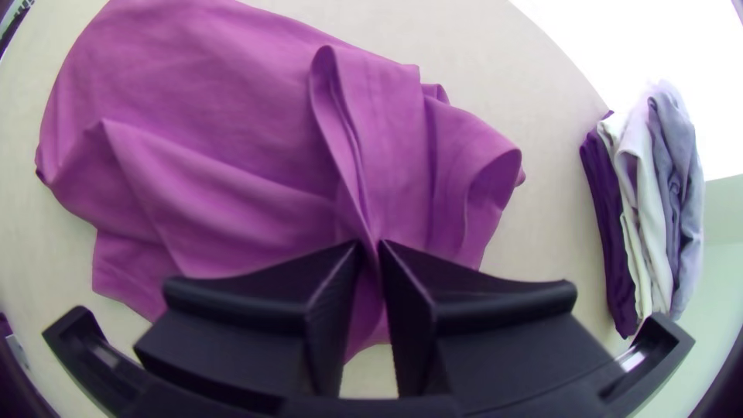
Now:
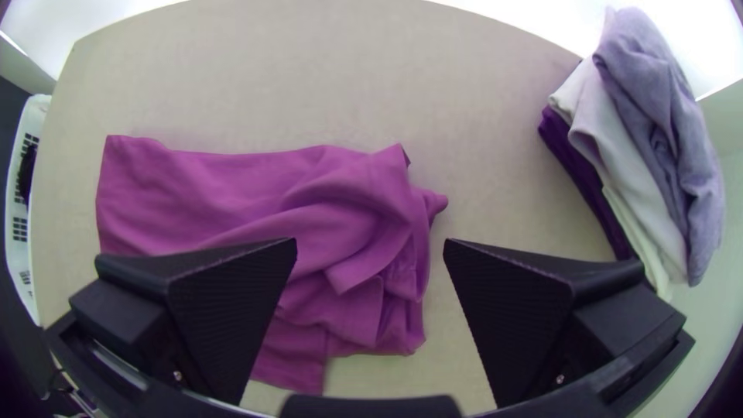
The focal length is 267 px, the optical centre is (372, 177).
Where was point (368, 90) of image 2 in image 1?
[465, 46]
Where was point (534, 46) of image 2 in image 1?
[582, 82]
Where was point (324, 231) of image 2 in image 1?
[440, 147]
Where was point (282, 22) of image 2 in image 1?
out of view
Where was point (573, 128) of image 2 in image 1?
[622, 149]
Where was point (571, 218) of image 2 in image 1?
[587, 236]
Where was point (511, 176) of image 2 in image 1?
[558, 177]
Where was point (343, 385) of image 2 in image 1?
[353, 377]
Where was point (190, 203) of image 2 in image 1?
[243, 54]
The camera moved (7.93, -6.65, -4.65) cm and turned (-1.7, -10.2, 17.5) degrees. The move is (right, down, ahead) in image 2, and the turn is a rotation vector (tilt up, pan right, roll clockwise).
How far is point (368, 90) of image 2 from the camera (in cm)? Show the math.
Match in image 1: (465, 46)
Lens distortion: too large to triangulate
Depth by eye: about 23.0 cm
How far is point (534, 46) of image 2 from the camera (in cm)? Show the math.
Match in image 1: (582, 82)
Lens distortion: too large to triangulate
Depth by eye: about 25.6 cm
